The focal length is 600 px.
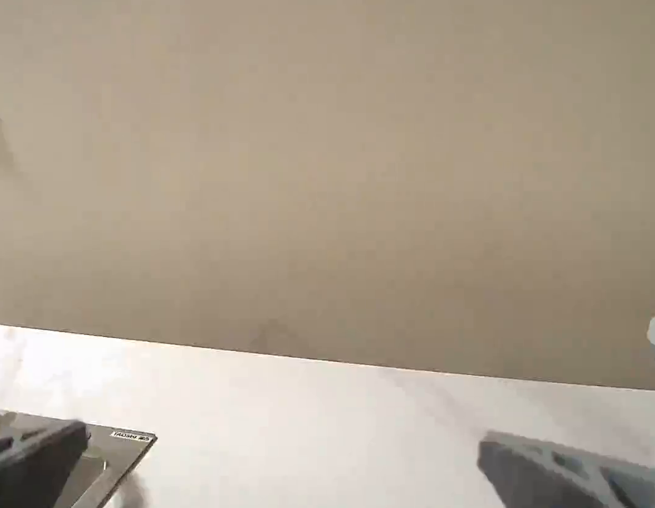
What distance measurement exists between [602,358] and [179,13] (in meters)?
1.026

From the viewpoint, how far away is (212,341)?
1.205 metres

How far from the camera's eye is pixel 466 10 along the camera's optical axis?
3.352ft

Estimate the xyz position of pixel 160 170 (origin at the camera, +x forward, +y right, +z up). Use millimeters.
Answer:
(1131, -320, 163)

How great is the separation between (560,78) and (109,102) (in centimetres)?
82.5

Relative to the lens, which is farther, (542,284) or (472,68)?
(542,284)

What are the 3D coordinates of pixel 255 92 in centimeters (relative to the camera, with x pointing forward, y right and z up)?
(108.3, -12.8, 29.8)

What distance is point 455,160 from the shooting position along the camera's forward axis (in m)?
1.082

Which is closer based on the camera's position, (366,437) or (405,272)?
(366,437)

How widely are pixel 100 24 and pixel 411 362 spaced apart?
88.4 centimetres

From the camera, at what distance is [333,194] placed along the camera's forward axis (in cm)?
111.5

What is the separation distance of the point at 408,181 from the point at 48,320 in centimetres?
81.1

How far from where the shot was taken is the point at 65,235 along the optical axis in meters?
1.179

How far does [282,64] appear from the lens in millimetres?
1069

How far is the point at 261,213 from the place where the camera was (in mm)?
1134

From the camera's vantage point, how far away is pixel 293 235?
1.139m

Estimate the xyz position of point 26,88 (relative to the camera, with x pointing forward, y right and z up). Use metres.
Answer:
(1.115, -0.591, 0.331)

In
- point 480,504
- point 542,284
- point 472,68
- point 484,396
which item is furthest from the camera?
point 542,284

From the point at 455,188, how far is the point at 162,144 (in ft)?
1.825

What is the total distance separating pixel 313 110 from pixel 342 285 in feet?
1.098

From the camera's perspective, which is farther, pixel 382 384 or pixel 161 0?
pixel 161 0

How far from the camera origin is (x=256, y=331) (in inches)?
46.93

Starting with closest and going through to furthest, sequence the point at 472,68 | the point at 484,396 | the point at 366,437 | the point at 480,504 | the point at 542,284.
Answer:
the point at 480,504, the point at 366,437, the point at 484,396, the point at 472,68, the point at 542,284
